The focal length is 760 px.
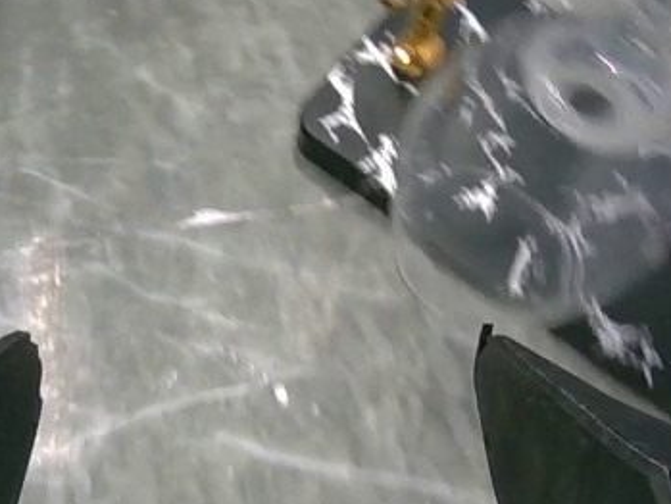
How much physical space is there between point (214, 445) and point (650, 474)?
0.810ft

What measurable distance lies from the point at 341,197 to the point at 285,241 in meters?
0.035

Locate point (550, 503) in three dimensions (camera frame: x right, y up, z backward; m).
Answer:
(0.031, -0.036, -0.110)

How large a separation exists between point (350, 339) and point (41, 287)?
0.138 m

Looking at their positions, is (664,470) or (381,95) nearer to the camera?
(664,470)

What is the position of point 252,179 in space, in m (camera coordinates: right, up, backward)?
(-0.039, 0.034, -0.356)

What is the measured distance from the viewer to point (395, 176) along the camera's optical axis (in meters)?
0.344

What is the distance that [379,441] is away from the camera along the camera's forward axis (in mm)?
317

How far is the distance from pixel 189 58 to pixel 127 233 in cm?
9.9

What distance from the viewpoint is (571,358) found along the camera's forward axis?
0.335 m

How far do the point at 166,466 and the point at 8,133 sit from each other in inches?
6.85

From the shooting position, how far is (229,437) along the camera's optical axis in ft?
1.017

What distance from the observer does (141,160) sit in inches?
13.88

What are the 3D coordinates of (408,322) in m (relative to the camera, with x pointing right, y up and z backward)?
(0.032, -0.031, -0.338)

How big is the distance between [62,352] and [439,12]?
24.2 cm

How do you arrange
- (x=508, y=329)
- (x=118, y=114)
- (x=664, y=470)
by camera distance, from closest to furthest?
(x=664, y=470)
(x=508, y=329)
(x=118, y=114)

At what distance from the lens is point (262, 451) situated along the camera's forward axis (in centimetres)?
31.0

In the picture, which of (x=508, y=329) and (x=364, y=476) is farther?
(x=508, y=329)

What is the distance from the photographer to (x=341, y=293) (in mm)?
340

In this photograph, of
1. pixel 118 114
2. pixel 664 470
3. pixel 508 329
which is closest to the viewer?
pixel 664 470

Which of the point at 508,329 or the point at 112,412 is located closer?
the point at 112,412

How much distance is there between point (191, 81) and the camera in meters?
0.372

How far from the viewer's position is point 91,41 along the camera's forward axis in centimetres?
37.4
